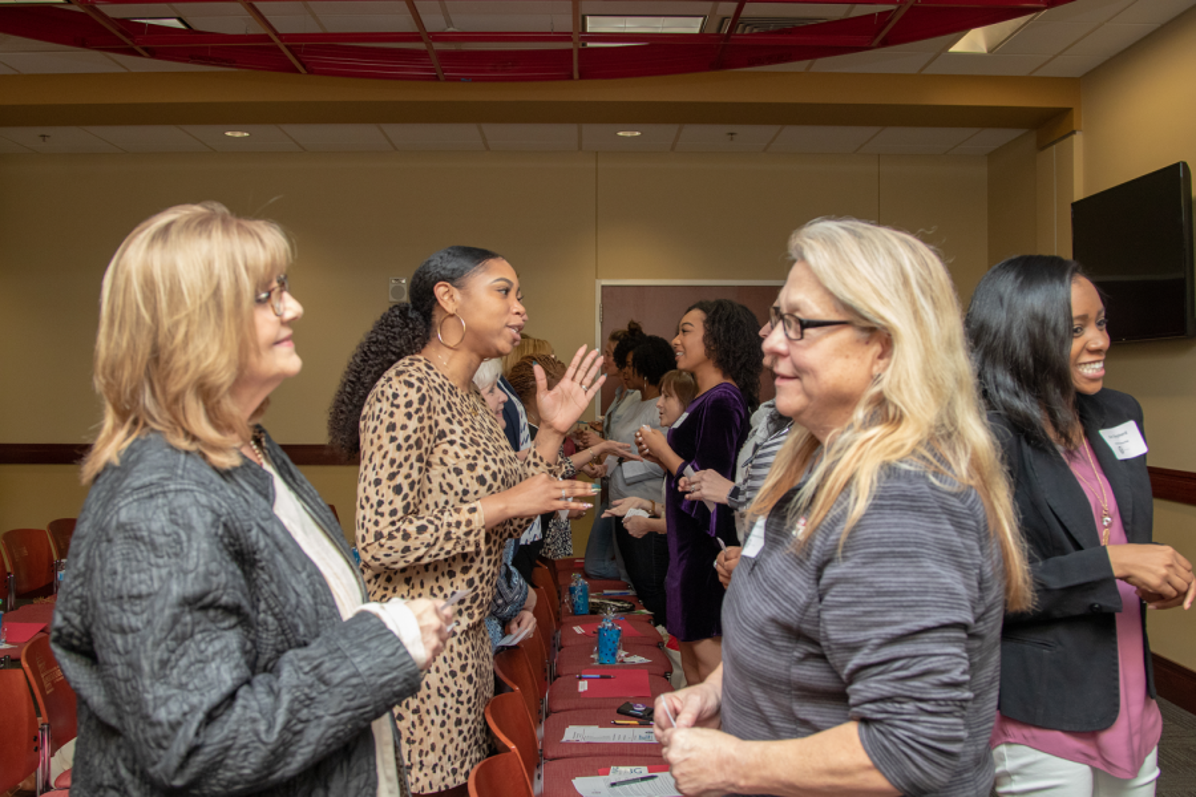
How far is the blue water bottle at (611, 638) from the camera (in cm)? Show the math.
Edge pixels: (609, 611), (609, 664)
Real size ≈ 20.4 cm
Size in the image = 664 − 611 = 53 px
Focal length ≈ 820 px
Distance from the camera = focal length × real size ÷ size in the image = 820 × 20.4 ÷ 53 = 315.6 cm
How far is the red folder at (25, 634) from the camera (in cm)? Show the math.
Edge pixels: (4, 624), (46, 625)
Real size ≈ 16.2 cm
Size in the image = √((46 − 4)² + (625 − 624)²) = 42 px
Distance from the camera = focal length × real size ÷ size in the image = 820 × 16.2 ÷ 42 = 316.3 cm
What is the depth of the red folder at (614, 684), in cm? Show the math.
Edge pixels: (577, 683), (649, 683)
Real size ≈ 25.5 cm
Size in the image = 649 − 577 = 72 px
Distance from the camera = focal length × real size ÷ size in the image = 820 × 25.5 ÷ 72 = 290.4 cm
